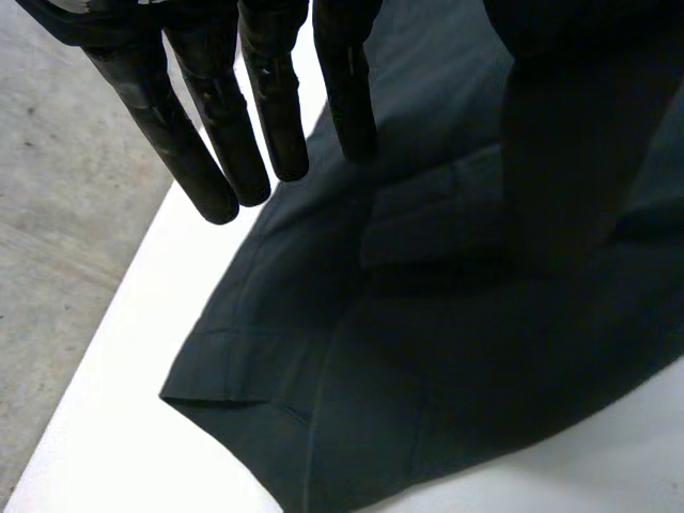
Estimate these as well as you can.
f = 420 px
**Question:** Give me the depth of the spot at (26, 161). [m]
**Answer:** Roughly 0.46 m.

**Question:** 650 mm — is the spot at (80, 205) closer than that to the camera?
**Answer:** Yes.

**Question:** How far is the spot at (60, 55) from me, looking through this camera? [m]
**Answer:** Roughly 0.49 m.

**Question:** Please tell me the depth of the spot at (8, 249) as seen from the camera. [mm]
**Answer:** Roughly 441 mm.

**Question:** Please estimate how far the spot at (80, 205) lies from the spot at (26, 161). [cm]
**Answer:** Roughly 7 cm.

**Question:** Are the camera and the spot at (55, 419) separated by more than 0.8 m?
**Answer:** No.

